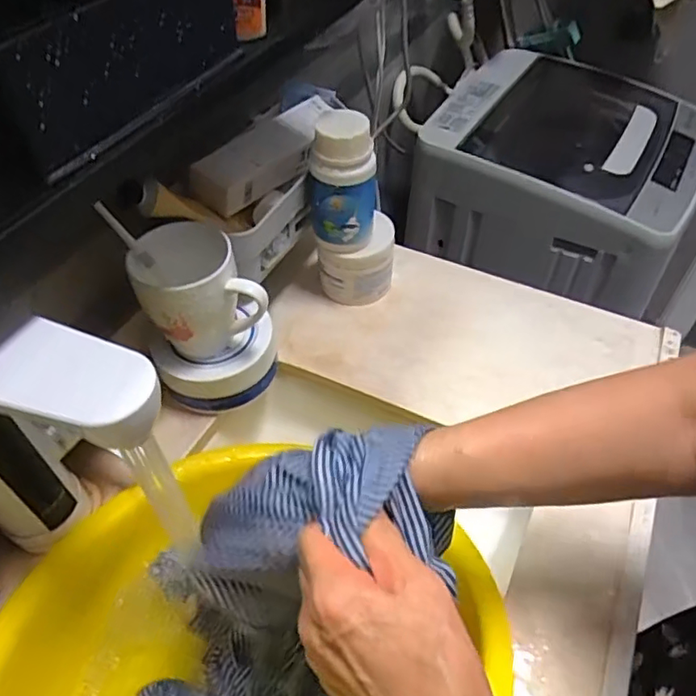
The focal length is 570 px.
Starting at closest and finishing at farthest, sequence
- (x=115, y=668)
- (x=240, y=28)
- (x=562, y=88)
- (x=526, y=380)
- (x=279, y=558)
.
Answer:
(x=279, y=558)
(x=240, y=28)
(x=115, y=668)
(x=526, y=380)
(x=562, y=88)

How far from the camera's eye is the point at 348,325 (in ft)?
2.058

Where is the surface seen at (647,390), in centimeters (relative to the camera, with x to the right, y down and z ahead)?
(16.3, 2.3, 31.3)

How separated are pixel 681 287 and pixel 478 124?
108.8 centimetres

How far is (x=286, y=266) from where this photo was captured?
66.8cm

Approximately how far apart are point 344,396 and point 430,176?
1.639 ft

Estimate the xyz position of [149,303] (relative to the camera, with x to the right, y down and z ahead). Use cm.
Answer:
(-15.7, -3.6, 45.4)

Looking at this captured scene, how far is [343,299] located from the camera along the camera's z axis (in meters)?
0.644

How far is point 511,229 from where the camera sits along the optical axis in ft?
2.983

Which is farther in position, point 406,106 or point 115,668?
point 406,106

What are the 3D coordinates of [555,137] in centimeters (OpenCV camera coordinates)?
(39.0, -39.7, 108.1)

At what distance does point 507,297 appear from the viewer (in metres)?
0.642

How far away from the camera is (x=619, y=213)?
85.2 centimetres

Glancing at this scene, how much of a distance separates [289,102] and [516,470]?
51.0cm

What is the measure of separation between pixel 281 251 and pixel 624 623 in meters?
0.416

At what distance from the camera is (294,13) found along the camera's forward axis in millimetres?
519

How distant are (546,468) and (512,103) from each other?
2.925ft

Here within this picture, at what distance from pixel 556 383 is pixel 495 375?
6.3cm

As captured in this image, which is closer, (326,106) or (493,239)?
(326,106)

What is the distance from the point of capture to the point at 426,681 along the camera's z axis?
0.760 ft

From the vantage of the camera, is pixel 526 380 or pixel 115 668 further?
pixel 526 380

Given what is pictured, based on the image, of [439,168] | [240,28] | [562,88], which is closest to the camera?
[240,28]

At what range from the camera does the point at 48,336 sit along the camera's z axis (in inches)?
11.50
